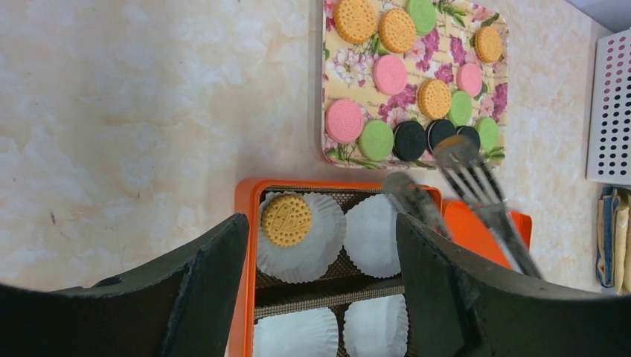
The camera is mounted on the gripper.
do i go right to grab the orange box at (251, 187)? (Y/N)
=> N
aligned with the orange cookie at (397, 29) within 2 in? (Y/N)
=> N
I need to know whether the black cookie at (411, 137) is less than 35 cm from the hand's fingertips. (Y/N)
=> Y
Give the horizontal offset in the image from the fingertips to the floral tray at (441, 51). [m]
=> 0.151 right
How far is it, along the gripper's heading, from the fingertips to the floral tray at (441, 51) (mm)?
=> 300
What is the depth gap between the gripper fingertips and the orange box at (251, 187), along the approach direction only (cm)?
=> 7.9
